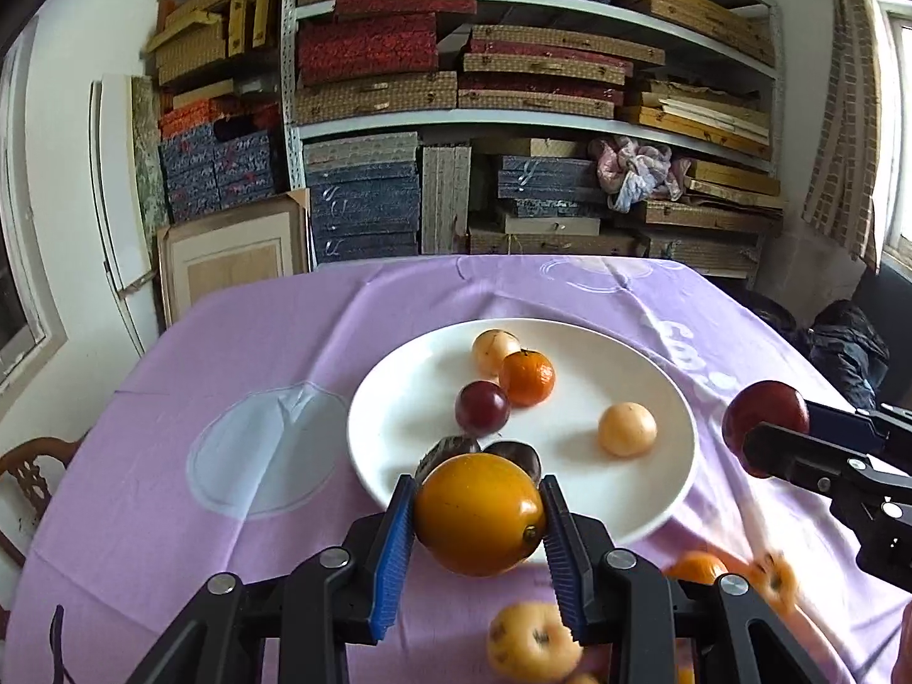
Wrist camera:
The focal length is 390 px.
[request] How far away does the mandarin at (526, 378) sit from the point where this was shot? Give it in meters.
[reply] Approximately 0.300 meters.
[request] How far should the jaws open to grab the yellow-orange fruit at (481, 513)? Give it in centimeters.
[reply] Approximately 3.5 centimeters.
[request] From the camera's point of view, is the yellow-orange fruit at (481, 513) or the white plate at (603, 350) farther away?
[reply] The white plate is further away.
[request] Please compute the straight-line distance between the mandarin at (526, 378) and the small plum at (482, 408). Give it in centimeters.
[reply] It's about 4.8 centimeters.
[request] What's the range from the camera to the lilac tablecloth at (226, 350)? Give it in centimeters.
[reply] That's 41.4 centimeters.
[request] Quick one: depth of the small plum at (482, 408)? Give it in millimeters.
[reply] Estimated at 274 millimeters.
